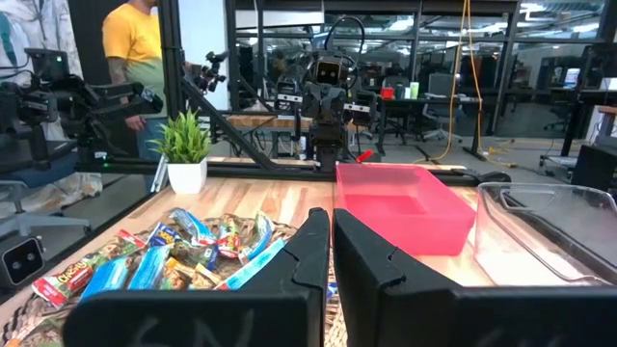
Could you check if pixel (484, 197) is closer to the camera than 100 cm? Yes
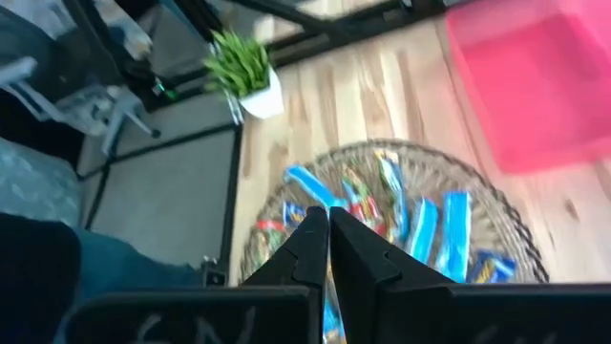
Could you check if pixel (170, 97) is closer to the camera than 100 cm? Yes
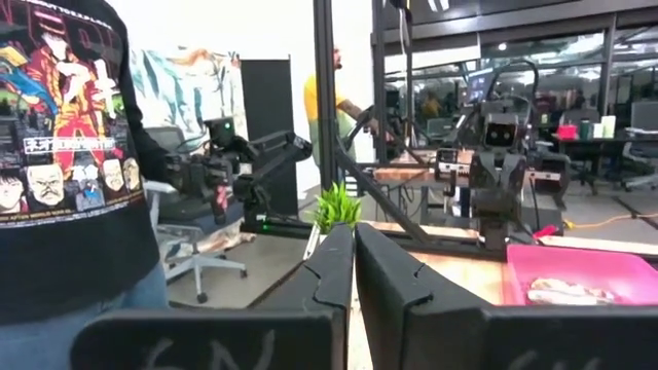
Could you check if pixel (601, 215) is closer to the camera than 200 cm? No
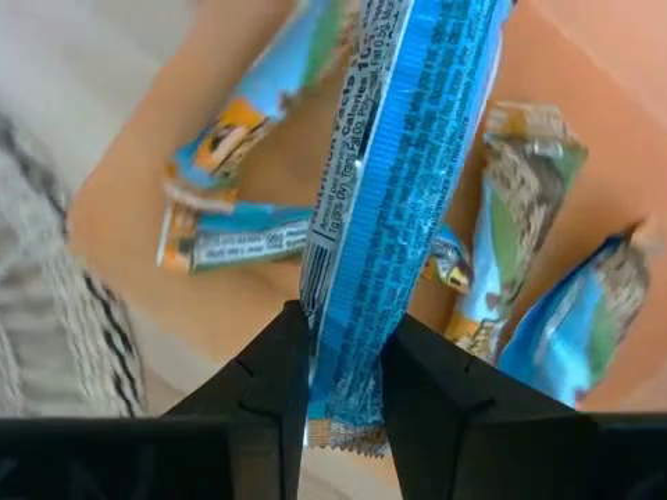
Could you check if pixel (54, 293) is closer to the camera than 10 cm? No
